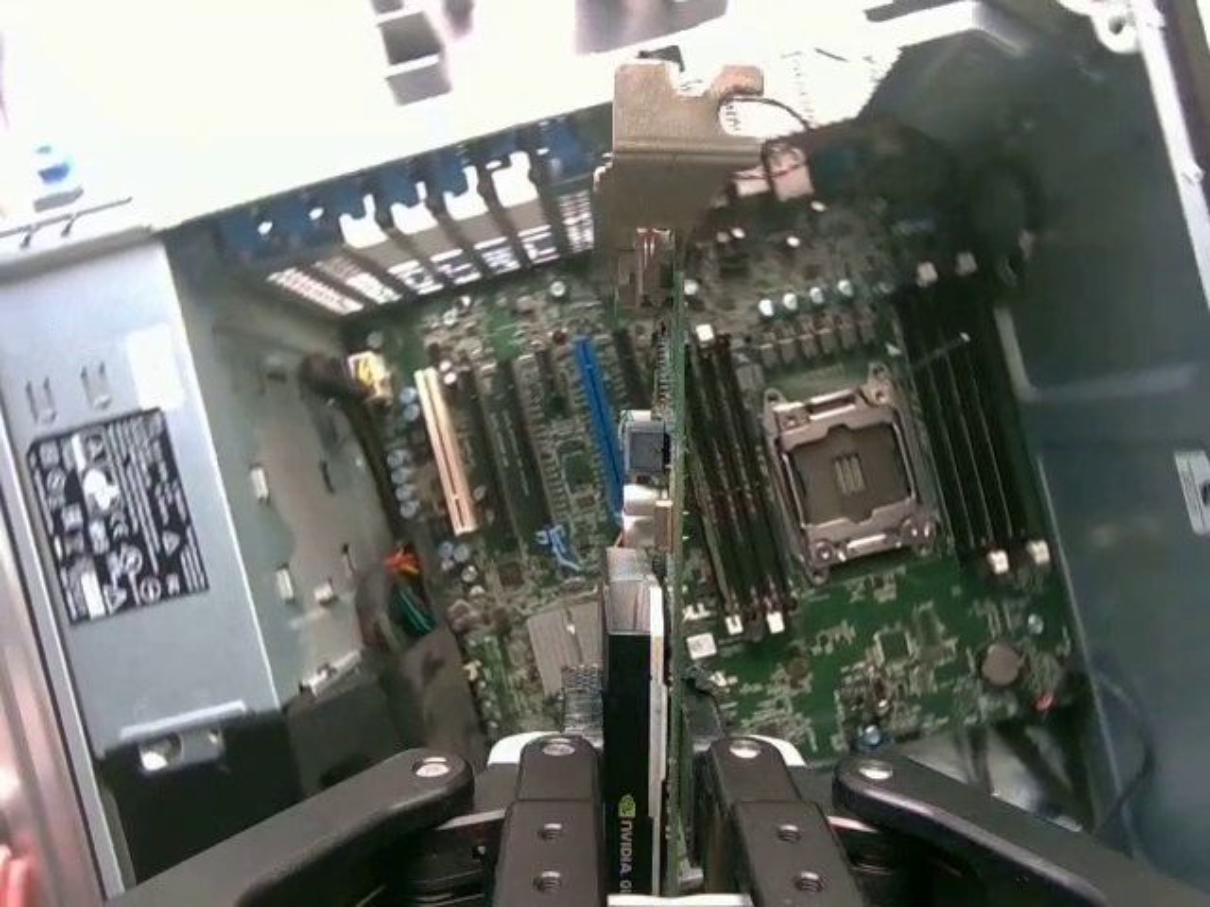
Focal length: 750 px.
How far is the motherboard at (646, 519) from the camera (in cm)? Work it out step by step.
Actual size ~ 31.3 cm
Opposite edges: (427, 589), (1013, 403)
Apparent size = sqrt((1013 - 427)**2 + (589 - 403)**2) = 615 px
Distance = focal length * actual size / apparent size = 750 * 31.3 / 615 = 38.2 cm
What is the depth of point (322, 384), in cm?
33.2
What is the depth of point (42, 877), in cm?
24.6
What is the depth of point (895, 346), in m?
0.381
